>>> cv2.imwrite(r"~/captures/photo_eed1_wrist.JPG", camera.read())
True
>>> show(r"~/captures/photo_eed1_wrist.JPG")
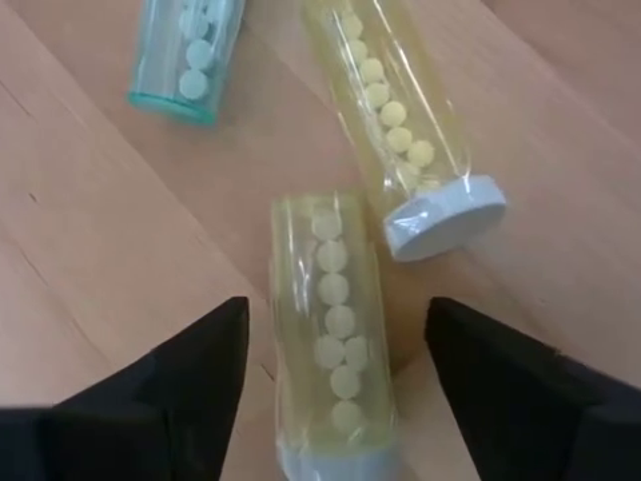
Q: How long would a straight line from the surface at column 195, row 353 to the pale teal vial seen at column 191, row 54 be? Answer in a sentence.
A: The surface at column 195, row 353 and the pale teal vial seen at column 191, row 54 sit about 7 cm from each other.
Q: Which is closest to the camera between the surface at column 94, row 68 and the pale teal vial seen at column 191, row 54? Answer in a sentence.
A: For the surface at column 94, row 68 versus the pale teal vial seen at column 191, row 54, closer to the camera is the pale teal vial seen at column 191, row 54.
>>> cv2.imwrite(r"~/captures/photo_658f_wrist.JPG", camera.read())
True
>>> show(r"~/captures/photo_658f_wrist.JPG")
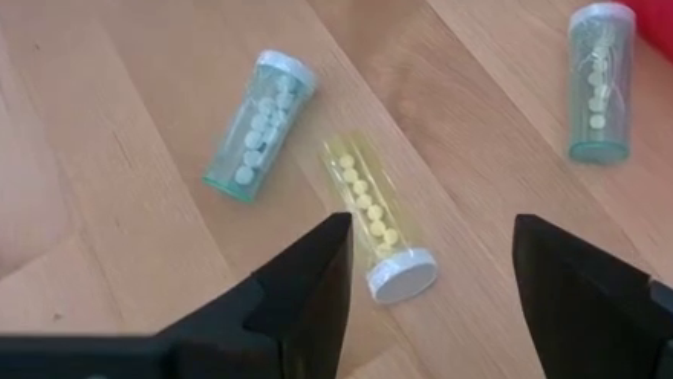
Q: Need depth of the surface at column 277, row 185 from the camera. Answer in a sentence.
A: The range from the camera to the surface at column 277, row 185 is 22 cm.
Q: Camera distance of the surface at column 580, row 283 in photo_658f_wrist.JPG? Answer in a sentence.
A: From the lens, the surface at column 580, row 283 in photo_658f_wrist.JPG is about 7 cm away.
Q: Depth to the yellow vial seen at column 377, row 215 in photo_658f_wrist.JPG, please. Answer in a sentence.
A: The camera depth at the yellow vial seen at column 377, row 215 in photo_658f_wrist.JPG is 21 cm.
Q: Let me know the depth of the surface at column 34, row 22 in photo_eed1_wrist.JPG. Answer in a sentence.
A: The surface at column 34, row 22 in photo_eed1_wrist.JPG is at a depth of 13 cm.
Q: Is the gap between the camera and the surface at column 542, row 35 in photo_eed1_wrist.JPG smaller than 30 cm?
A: Yes.
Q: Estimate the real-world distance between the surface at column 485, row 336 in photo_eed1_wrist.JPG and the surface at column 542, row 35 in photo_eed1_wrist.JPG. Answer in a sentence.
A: The direct distance between the surface at column 485, row 336 in photo_eed1_wrist.JPG and the surface at column 542, row 35 in photo_eed1_wrist.JPG works out to 8 cm.
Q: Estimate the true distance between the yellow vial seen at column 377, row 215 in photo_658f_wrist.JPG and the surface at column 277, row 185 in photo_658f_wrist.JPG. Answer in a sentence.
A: The distance of the yellow vial seen at column 377, row 215 in photo_658f_wrist.JPG from the surface at column 277, row 185 in photo_658f_wrist.JPG is about 5 cm.
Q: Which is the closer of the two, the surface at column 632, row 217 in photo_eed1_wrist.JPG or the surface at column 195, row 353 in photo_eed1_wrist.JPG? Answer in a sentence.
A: Between the surface at column 632, row 217 in photo_eed1_wrist.JPG and the surface at column 195, row 353 in photo_eed1_wrist.JPG, the one more in the foreground is the surface at column 195, row 353 in photo_eed1_wrist.JPG.
